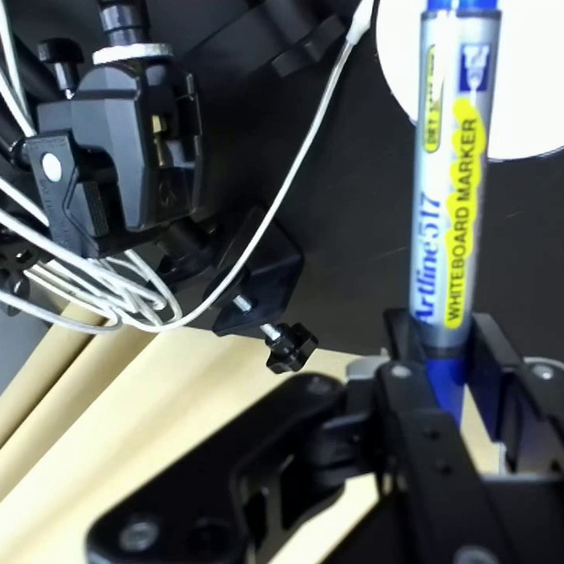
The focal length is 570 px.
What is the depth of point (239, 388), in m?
0.595
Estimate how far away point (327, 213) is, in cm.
42.4
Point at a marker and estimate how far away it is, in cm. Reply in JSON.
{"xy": [459, 32], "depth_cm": 12.2}
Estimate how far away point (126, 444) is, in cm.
58.6
